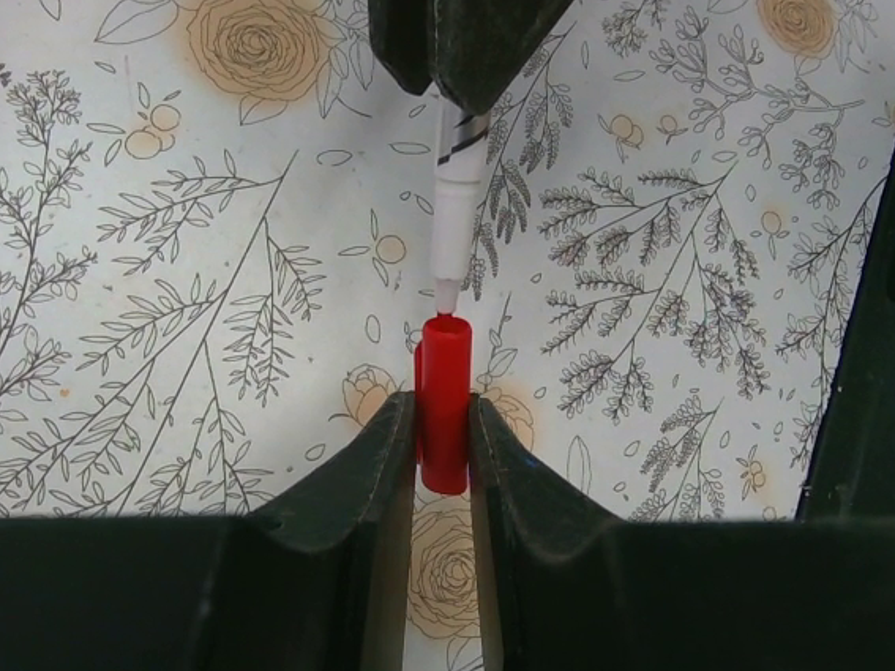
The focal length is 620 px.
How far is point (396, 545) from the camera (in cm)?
9.7
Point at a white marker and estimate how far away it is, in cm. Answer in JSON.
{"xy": [463, 147], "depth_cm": 11.4}
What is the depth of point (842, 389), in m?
0.234
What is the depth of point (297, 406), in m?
0.177
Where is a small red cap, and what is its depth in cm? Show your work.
Pixel: (445, 348)
Edge pixels: (417, 404), (468, 404)
Apparent span = 468 − 417 = 51 px
Actual span ≈ 1.1 cm
Distance from the camera = focal length × actual span / apparent span = 620 × 1.1 / 51 = 13.4 cm
